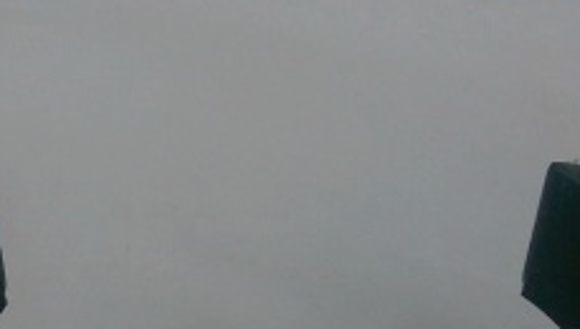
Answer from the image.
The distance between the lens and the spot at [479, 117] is 27.0 cm.
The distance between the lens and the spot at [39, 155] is 24.2 cm.
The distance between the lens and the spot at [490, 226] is 21.5 cm.
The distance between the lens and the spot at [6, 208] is 21.5 cm.
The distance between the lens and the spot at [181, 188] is 22.8 cm.
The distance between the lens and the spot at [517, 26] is 34.2 cm.
